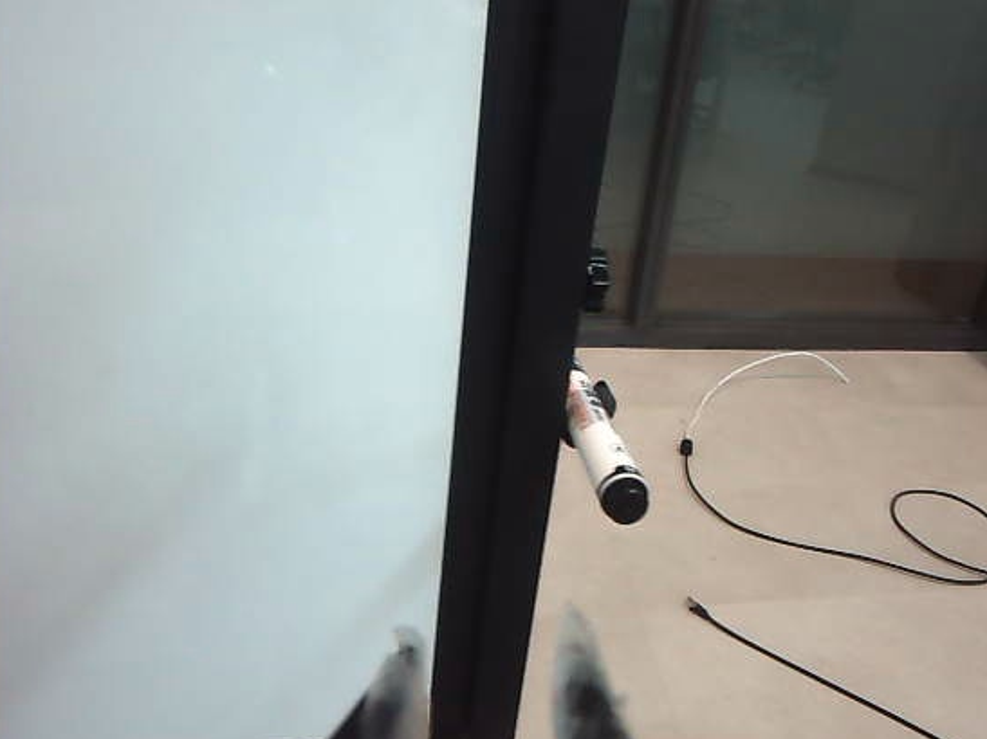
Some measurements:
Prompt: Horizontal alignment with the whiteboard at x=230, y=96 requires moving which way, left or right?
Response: Left

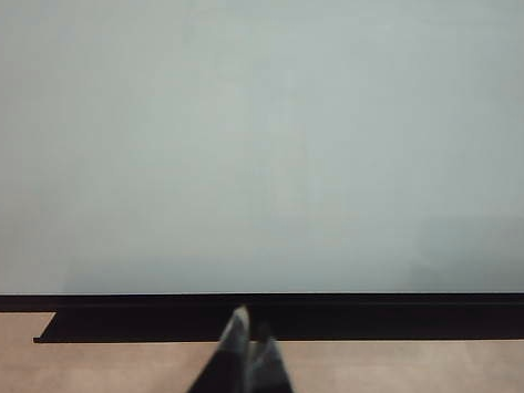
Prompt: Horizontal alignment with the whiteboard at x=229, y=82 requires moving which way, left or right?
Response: Left

